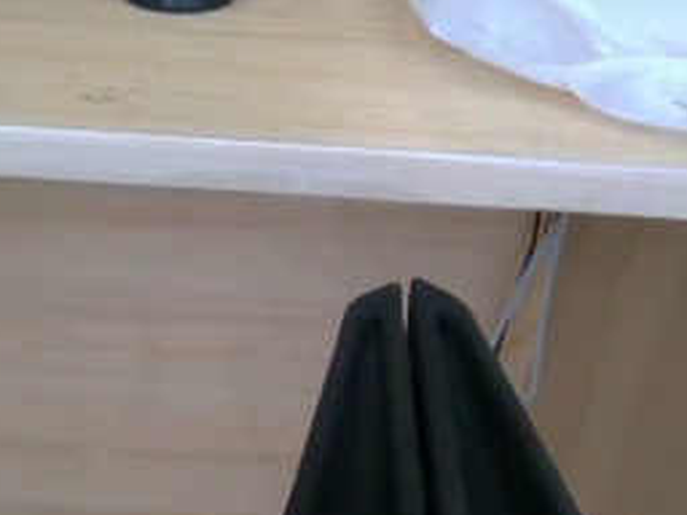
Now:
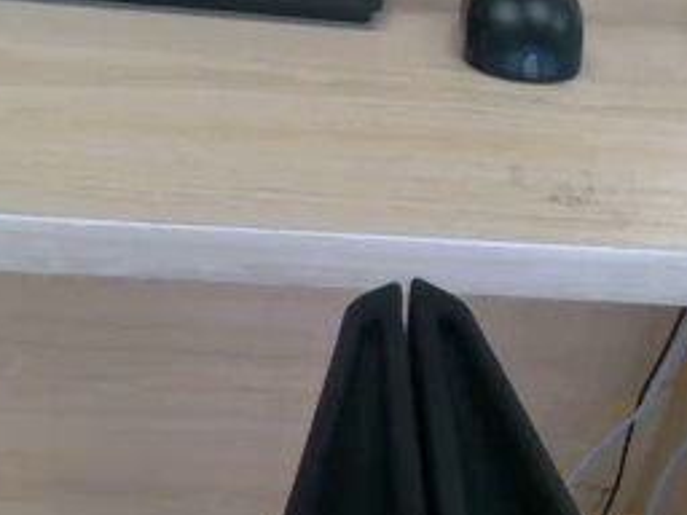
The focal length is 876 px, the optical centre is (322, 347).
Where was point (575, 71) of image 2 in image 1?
[223, 2]
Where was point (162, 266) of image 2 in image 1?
out of view
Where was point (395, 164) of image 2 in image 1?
out of view
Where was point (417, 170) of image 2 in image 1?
out of view
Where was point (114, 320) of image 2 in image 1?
out of view
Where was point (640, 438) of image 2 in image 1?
hidden
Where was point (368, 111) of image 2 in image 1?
out of view
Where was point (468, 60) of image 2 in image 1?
out of view
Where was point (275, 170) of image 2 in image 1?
out of view
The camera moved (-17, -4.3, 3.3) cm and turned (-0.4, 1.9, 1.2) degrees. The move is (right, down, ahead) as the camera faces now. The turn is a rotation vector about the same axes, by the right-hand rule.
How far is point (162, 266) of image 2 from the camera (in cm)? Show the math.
Match in image 1: out of view, so can't triangulate
Estimated depth ≈ 25.4 cm
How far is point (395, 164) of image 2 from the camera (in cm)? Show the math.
Match in image 1: out of view, so can't triangulate
Estimated depth ≈ 28.6 cm
